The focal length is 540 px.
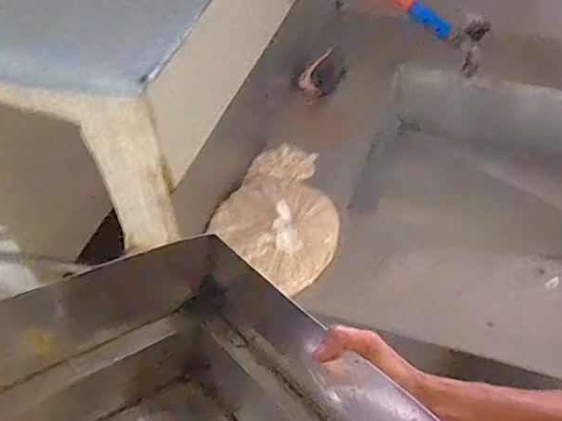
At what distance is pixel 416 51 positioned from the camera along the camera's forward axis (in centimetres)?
128.3

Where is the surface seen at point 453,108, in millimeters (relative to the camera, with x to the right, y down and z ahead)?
(420, -250, 1305)

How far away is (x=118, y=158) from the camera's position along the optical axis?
0.757 metres

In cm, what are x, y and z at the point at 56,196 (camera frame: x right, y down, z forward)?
(-62.3, -3.8, 149.0)

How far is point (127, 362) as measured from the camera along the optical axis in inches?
24.11

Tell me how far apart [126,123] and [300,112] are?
0.587 metres

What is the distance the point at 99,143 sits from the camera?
74.8 centimetres

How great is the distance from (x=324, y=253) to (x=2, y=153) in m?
0.951

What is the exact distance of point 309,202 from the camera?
3.007 ft

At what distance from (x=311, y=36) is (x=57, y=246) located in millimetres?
922

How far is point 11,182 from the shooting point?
1.398 m

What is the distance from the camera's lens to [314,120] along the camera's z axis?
1.214m

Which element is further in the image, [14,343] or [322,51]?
[322,51]

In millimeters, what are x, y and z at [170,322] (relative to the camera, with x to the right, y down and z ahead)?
(-129, 131, 627)

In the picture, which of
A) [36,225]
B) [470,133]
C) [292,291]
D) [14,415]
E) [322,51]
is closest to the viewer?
[14,415]

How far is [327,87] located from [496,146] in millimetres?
464

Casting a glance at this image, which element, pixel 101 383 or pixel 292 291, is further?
pixel 292 291

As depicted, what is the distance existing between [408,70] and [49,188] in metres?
1.004

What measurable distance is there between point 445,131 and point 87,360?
1061 millimetres

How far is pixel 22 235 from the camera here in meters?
1.450

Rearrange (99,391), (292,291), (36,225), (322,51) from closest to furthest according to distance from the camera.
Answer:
(99,391)
(292,291)
(322,51)
(36,225)

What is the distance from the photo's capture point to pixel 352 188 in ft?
4.031
